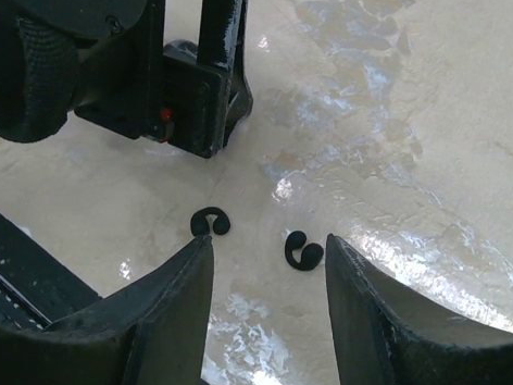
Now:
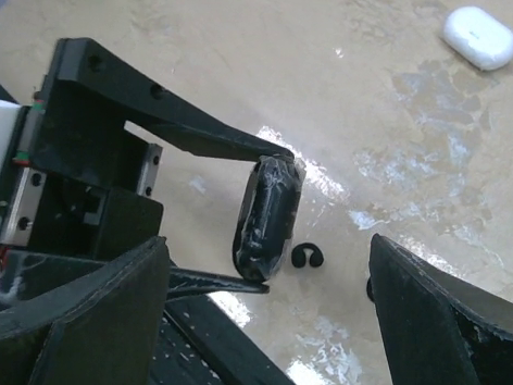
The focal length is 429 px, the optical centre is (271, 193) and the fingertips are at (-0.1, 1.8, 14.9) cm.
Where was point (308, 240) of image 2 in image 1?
[210, 204]
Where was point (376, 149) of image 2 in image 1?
[284, 89]
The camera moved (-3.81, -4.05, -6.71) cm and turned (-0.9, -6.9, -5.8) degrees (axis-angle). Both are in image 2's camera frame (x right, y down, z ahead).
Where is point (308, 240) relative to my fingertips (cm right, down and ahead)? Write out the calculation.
In image 1: (210, 204)
Lens distortion: small
Without the rotation = (210, 204) rotated by (0.9, 6.9, 5.8) degrees = (262, 194)
Shift in x = 262 - 308 = -46 px
Pixels from centre = 262 - 271 = -9 px
Depth = (focal length * move right - pixels from centre * move ahead) / shift = (429 * (-3.81) - (-9) * (-6.71)) / (-46) = (-1634.49 - 60.39) / (-46) = -1694.88 / (-46) = 36.8 cm
Right of the camera = (x - centre x) * depth / focal length = (308 - 271) * 36.8 / 429 = 3.2 cm
Down from the camera = (y - centre y) * depth / focal length = (240 - 193) * 36.8 / 429 = 4.0 cm
From the fingertips = (right, down, depth) - fingertips = (3.2, 4.0, 36.8) - (-0.1, 1.8, 14.9) = (3.3, 2.2, 21.9) cm
If I closed now, would that point be between the fingertips? no
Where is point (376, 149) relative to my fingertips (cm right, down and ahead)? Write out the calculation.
In image 1: (284, 89)
Lens distortion: small
Without the rotation = (284, 89) rotated by (0.9, 6.9, 5.8) degrees = (347, 85)
Shift in y = 85 - 149 = -64 px
Pixels from centre = 85 - 193 = -108 px
Depth = (focal length * move down - pixels from centre * move ahead) / shift = (429 * (-4.05) - (-108) * (-6.71)) / (-64) = (-1737.45 - 724.68) / (-64) = -2462.13 / (-64) = 38.5 cm
Right of the camera = (x - centre x) * depth / focal length = (376 - 271) * 38.5 / 429 = 9.4 cm
Down from the camera = (y - centre y) * depth / focal length = (149 - 193) * 38.5 / 429 = -3.9 cm
From the fingertips = (right, down, depth) - fingertips = (9.4, -3.9, 38.5) - (-0.1, 1.8, 14.9) = (9.5, -5.7, 23.6) cm
If I closed now, would that point be between the fingertips? no
